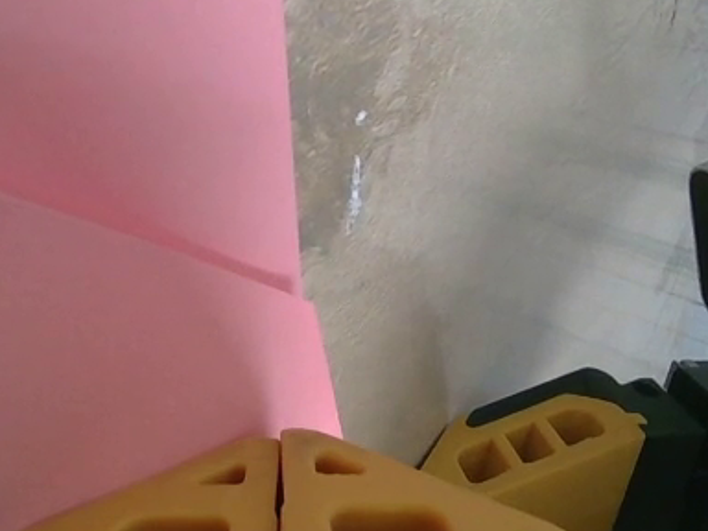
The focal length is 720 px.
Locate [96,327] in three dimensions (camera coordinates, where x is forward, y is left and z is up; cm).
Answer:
(7.0, 2.6, -0.6)

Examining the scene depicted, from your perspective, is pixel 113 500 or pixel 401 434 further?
pixel 401 434

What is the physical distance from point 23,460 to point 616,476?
0.468 ft

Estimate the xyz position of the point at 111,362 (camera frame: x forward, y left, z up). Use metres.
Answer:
(0.072, 0.025, -0.010)

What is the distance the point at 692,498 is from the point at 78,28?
17.9 centimetres

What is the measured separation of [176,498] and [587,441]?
0.122 m

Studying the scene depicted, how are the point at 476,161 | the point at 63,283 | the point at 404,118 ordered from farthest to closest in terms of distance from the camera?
the point at 476,161 → the point at 404,118 → the point at 63,283

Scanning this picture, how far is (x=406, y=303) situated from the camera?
0.456ft

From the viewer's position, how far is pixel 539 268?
206mm

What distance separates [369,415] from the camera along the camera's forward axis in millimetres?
143

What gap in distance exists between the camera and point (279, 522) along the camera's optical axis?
0.080m

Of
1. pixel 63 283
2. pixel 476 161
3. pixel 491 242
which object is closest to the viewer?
pixel 63 283

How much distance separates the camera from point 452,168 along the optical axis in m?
0.136

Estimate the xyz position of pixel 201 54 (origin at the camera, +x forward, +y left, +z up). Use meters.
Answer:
(0.073, 0.016, 0.022)

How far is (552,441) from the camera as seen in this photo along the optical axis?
174mm

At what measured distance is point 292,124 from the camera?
9.0cm

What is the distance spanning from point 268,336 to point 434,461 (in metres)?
0.093

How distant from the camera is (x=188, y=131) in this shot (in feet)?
0.248

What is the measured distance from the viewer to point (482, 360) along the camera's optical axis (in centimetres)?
19.2

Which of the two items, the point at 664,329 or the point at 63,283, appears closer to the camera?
the point at 63,283

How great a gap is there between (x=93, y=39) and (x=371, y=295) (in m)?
0.074

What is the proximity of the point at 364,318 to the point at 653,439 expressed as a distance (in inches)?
3.32

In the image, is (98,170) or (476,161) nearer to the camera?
(98,170)
